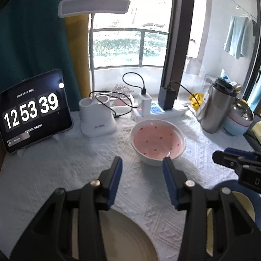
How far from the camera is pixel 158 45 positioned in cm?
153.0

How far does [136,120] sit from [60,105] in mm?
226

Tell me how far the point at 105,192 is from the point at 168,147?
239 mm

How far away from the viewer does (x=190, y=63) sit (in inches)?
66.33

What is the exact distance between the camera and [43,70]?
25.3 cm

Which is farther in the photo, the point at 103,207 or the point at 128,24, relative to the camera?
the point at 128,24

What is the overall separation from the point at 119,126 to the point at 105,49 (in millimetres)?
1632

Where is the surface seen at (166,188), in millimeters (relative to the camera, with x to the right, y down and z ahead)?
(70, 118, 221)

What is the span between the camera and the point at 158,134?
30.3 cm

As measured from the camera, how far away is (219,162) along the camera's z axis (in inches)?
5.02

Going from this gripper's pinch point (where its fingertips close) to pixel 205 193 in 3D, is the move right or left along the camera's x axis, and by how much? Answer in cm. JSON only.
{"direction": "right", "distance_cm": 3.8}

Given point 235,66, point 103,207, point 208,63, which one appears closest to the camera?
point 103,207

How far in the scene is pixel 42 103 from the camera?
0.27 m

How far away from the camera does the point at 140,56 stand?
1639 mm

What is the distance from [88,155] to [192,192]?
25.5cm

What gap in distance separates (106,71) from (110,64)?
0.482 ft

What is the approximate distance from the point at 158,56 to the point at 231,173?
195.3 centimetres

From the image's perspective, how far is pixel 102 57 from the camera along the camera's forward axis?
5.085 ft

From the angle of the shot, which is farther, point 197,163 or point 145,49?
point 145,49

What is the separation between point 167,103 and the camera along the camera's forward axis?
0.37 m

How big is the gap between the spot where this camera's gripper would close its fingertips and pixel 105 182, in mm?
57

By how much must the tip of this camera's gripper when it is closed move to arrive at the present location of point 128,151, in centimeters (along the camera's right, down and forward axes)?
(-1.7, 1.7, 16.0)

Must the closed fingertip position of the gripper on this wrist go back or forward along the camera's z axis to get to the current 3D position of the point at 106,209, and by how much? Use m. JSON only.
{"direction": "back", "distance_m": 0.062}

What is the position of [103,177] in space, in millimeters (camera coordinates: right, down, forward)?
(-22, 36, 89)

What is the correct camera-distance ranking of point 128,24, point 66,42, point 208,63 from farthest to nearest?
point 208,63 > point 128,24 > point 66,42

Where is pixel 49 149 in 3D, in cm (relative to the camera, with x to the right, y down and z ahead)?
(-21.8, 4.9, 27.5)
